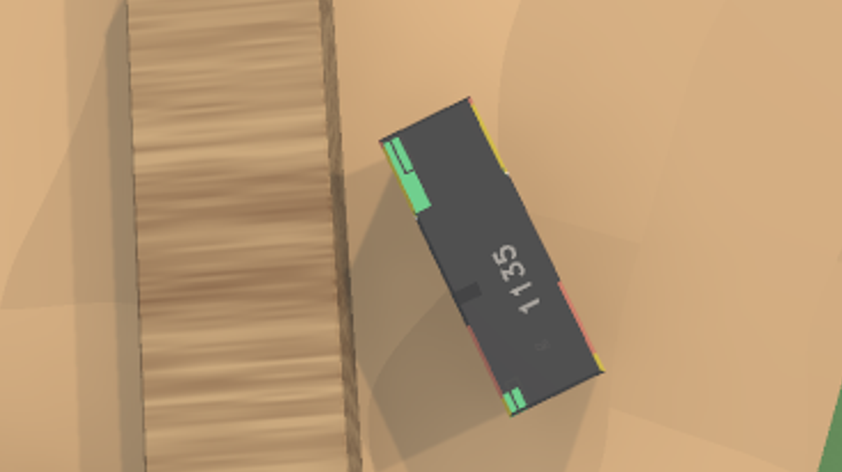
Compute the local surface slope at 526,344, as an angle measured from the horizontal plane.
0 deg

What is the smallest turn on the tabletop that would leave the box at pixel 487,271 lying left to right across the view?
65 deg

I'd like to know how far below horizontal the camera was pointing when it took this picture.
83 deg

